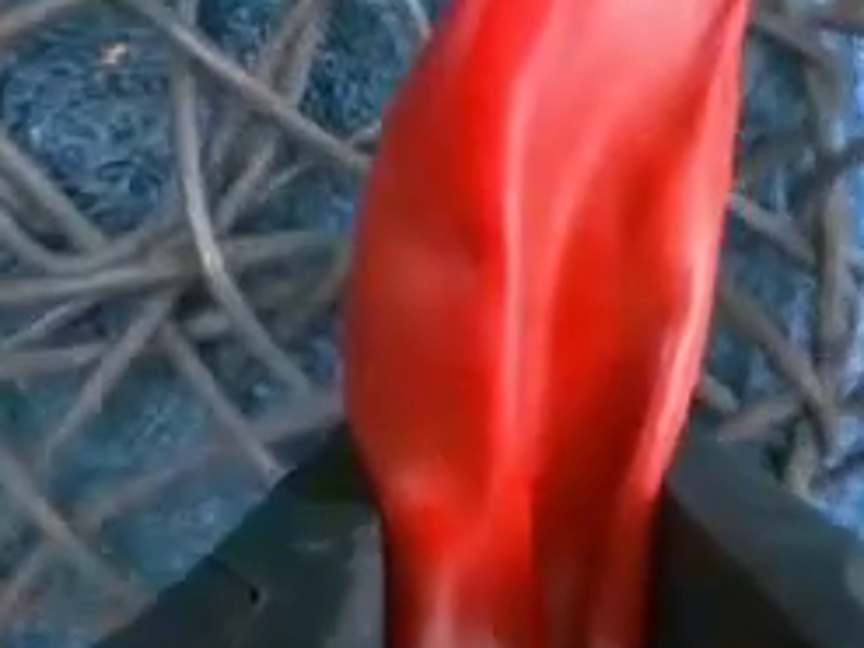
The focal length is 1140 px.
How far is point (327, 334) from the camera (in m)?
0.154
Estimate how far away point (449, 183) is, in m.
0.081
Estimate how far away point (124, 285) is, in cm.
15.0
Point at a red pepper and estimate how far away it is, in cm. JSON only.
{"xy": [540, 222], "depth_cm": 8.1}
